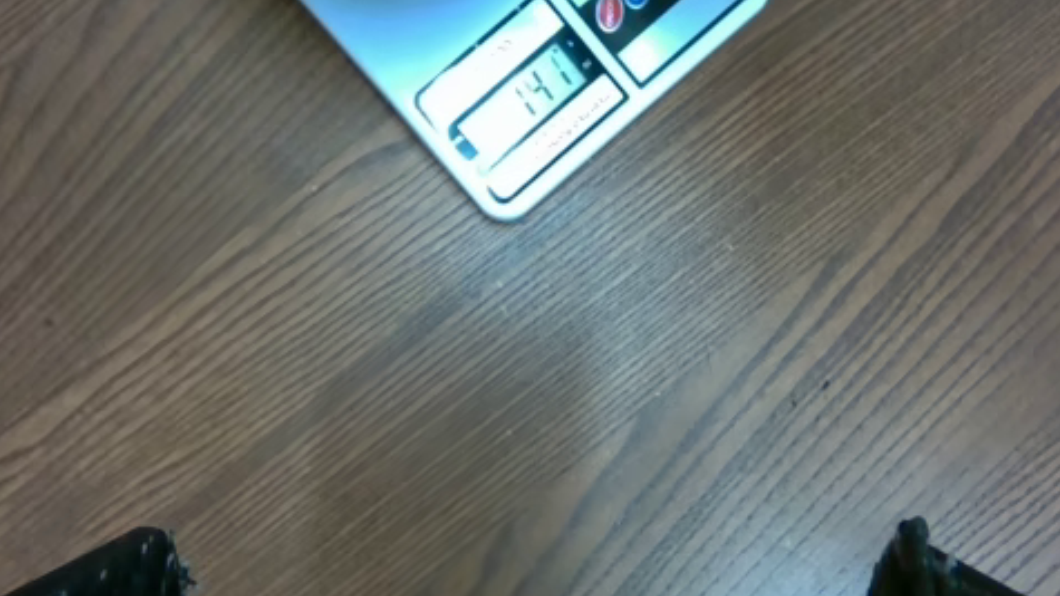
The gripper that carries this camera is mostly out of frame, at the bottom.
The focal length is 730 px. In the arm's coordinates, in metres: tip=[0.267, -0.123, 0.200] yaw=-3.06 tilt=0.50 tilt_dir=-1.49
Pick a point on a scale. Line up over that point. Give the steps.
Scale: at (556, 68)
Going straight down, the gripper lands at: (531, 419)
Error right in the image ≈ 0.009 m
Error up in the image ≈ 0.141 m
Image right, in the arm's axes = (cos(yaw), sin(yaw)) = (cos(-3.06), sin(-3.06)) = (-0.997, -0.082)
Image up, in the arm's axes = (-sin(yaw), cos(yaw)) = (0.082, -0.997)
Move = error right × image right + error up × image up = 0.009 × (-0.997, -0.082) + 0.141 × (0.082, -0.997) = (0.003, -0.141) m
Goal = tip + move = (0.267, -0.123) + (0.003, -0.141) = (0.270, -0.264) m
Length of the move = √(0.003² + (-0.141)²) = 0.141 m
Lined up to begin with (within 0.02 m)? 0.141 ≥ 0.02, so no
